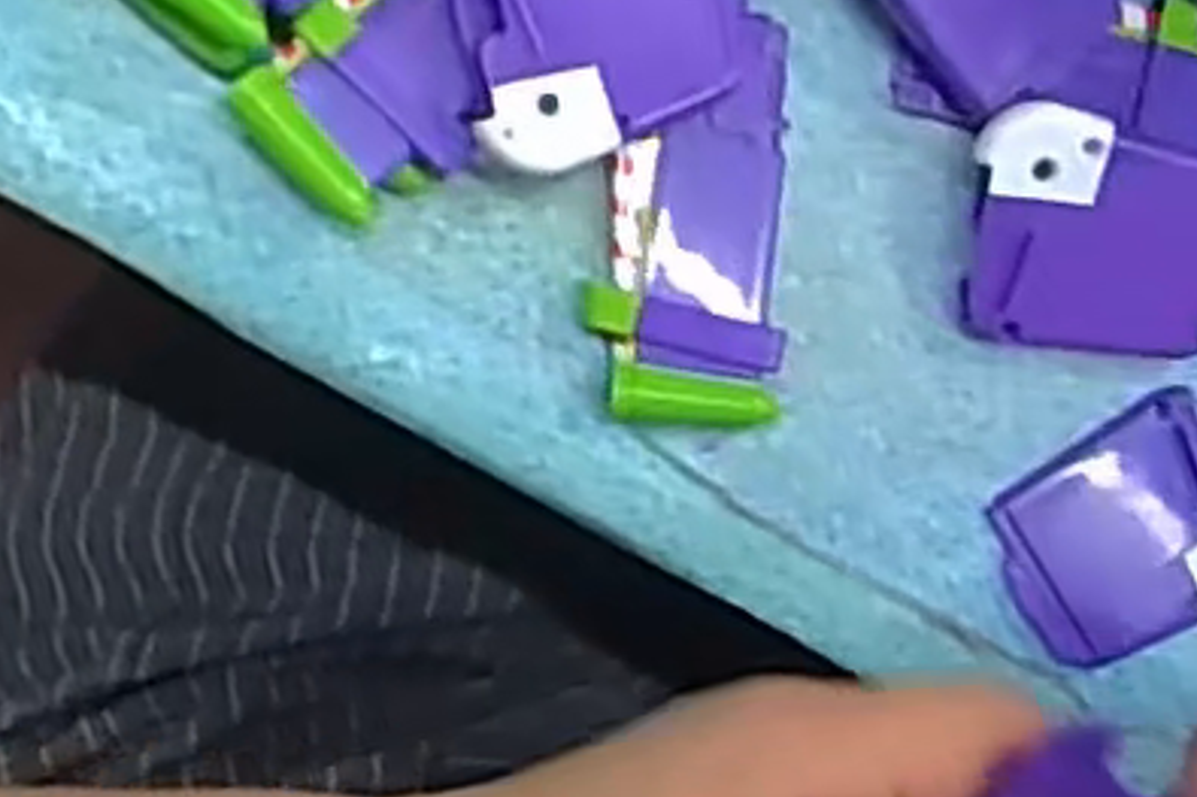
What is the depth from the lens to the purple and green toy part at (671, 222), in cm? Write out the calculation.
Opposite edges: (749, 14), (741, 429)
Actual size parallel to the image plane ≈ 9.2 cm
Size in the image = √((749 − 741)² + (429 − 14)²) = 415 px
Focal length ≈ 1840 px
Distance = focal length × actual size / size in the image = 1840 × 9.2 / 415 = 40.8 cm
